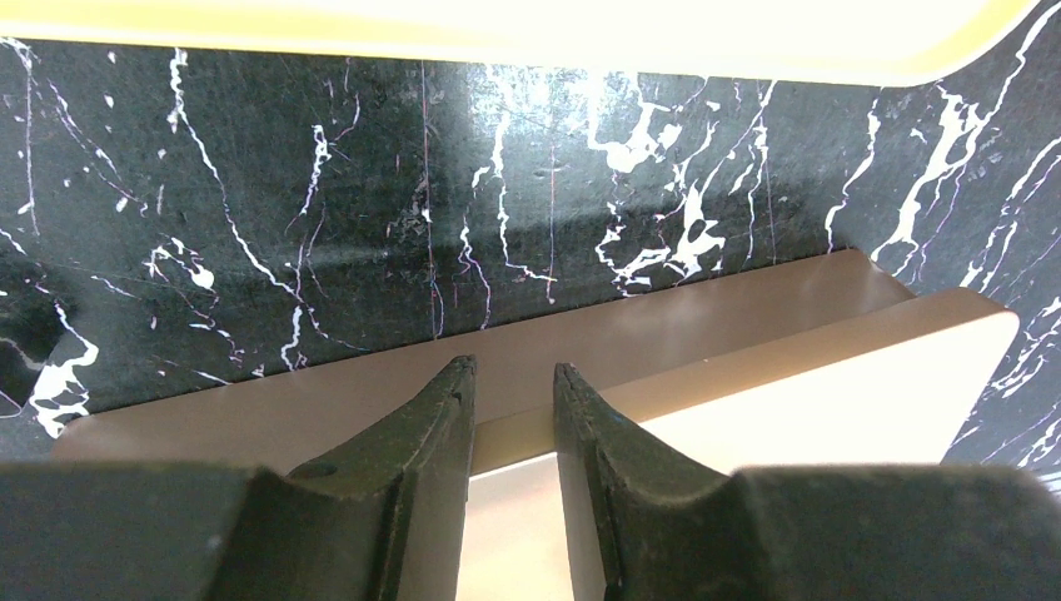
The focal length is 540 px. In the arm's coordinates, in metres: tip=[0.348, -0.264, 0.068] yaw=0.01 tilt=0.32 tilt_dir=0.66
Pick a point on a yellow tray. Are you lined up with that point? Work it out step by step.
Yellow tray: pixel (896, 43)
Going straight down, the gripper lands at: (478, 273)
Gap right in the image ≈ 0.130 m
Gap up in the image ≈ 0.068 m
Image right, in the arm's axes = (cos(yaw), sin(yaw)) = (cos(0.01), sin(0.01)) = (1.000, 0.010)
Image up, in the arm's axes = (-sin(yaw), cos(yaw)) = (-0.010, 1.000)
Move = gap right × image right + gap up × image up = 0.130 × (1.000, 0.010) + 0.068 × (-0.010, 1.000) = (0.129, 0.069) m
New position = tip + move = (0.348, -0.264) + (0.129, 0.069) = (0.477, -0.195) m
Length of the move = √(0.129² + 0.069²) = 0.146 m
Lined up (within 0.02 m)? 0.146 ≥ 0.02, so no
